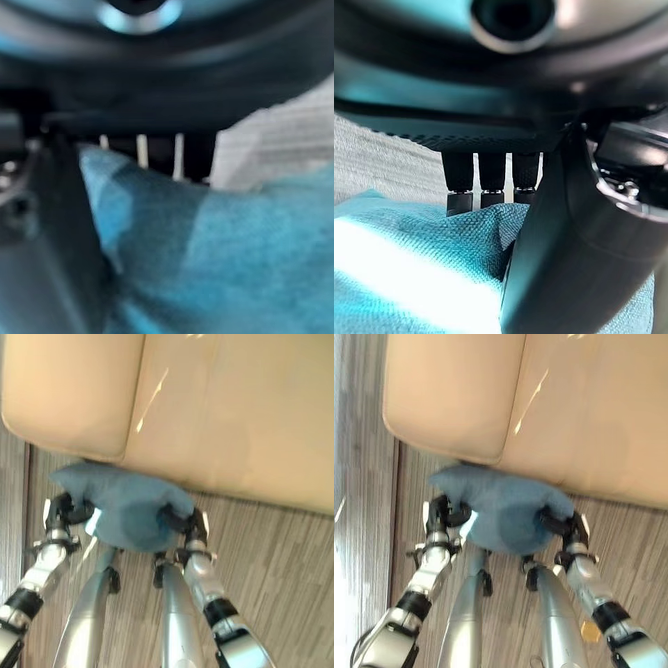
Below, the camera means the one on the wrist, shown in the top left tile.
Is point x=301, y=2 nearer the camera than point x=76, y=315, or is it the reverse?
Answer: point x=301, y=2
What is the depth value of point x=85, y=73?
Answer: 53 mm
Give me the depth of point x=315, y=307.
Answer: 123 mm
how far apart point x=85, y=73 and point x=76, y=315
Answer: 83 mm
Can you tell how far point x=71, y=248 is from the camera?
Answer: 78 mm
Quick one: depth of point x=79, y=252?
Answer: 83 mm
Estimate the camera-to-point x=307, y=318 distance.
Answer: 121 mm
